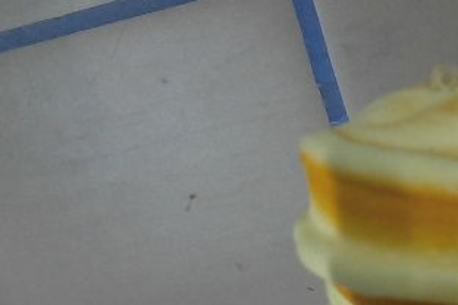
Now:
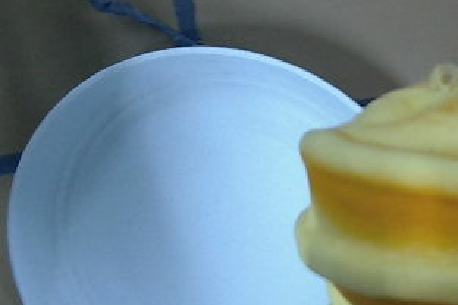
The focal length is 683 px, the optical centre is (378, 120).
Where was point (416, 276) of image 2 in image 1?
moved
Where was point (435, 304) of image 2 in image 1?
moved
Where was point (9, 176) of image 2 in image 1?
out of view
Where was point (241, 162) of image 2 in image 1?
out of view
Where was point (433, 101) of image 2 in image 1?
moved
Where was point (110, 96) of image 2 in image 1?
out of view
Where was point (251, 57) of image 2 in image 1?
out of view
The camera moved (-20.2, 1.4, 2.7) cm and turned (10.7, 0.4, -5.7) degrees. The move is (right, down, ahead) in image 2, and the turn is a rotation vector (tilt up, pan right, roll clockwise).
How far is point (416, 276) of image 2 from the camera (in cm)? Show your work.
Match in image 1: it moved, so can't triangulate
Estimated depth ≈ 12.2 cm
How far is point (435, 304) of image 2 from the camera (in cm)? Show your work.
Match in image 1: it moved, so can't triangulate
Estimated depth ≈ 12.4 cm
